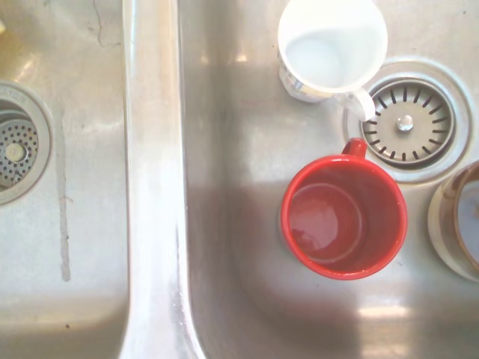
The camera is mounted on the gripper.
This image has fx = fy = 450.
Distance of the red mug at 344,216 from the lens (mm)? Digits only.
416
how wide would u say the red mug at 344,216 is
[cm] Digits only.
9.3
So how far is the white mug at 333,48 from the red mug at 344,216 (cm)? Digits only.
15.5
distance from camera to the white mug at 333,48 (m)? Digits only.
0.411
